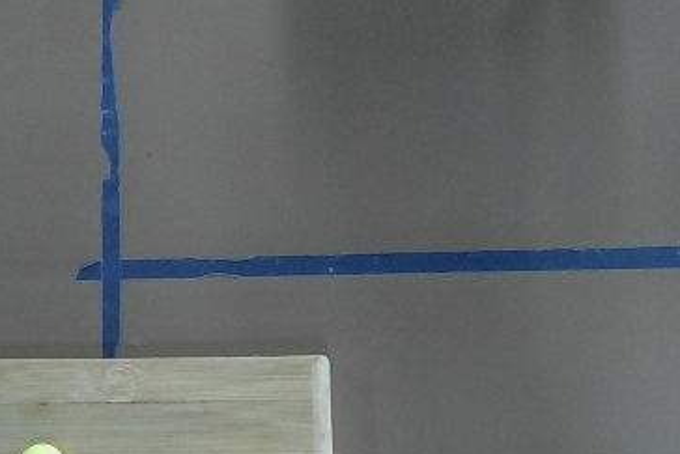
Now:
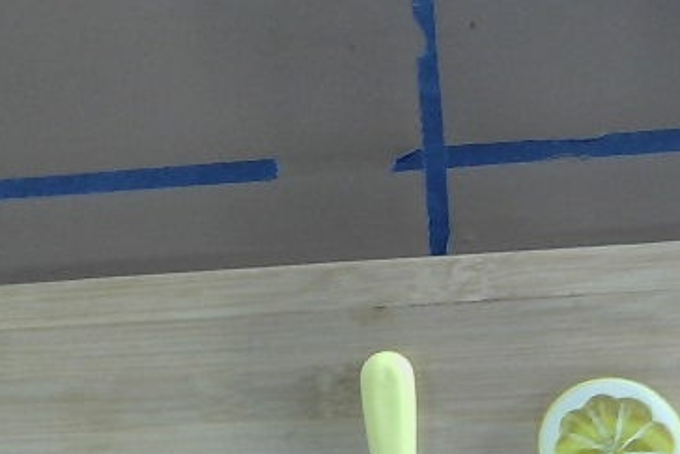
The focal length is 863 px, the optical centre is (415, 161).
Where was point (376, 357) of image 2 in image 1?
[33, 448]
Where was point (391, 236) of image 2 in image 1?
[70, 337]
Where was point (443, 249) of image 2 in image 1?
[112, 351]
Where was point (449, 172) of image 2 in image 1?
[122, 283]
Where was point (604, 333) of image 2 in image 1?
[228, 436]
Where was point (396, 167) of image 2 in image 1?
[79, 276]
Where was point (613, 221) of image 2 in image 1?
[255, 334]
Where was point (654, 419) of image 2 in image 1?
out of view
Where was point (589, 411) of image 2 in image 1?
out of view
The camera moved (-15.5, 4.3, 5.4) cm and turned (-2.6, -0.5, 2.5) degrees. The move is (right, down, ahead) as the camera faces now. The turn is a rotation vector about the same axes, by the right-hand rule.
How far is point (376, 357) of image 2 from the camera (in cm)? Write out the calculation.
In image 1: (33, 448)
Lens distortion: small
Without the rotation = (33, 448) rotated by (2.6, 0.5, -2.5) degrees = (59, 420)
Shift in x = 59 - 376 = -317 px
Pixels from centre = 59 - 415 = -356 px
Depth = (focal length × move right - pixels from centre × move ahead) / shift = (863 × (-15.5) - (-356) × 5.4) / (-317) = (-13376.5 - (-1922.4)) / (-317) = -11454.1 / (-317) = 36.1 cm
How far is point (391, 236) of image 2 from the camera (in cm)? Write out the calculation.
In image 1: (70, 337)
Lens distortion: small
Without the rotation = (70, 337) rotated by (2.6, 0.5, -2.5) degrees = (89, 311)
Shift in x = 89 - 391 = -302 px
Pixels from centre = 89 - 415 = -326 px
Depth = (focal length × move right - pixels from centre × move ahead) / shift = (863 × (-15.5) - (-326) × 5.4) / (-302) = (-13376.5 - (-1760.4)) / (-302) = -11616.1 / (-302) = 38.5 cm
